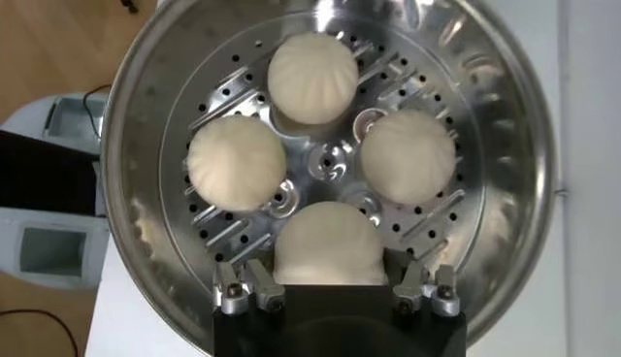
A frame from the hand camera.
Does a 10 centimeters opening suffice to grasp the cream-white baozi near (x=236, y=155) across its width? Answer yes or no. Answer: Yes.
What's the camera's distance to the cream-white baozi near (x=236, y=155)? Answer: Around 23.5 centimeters.
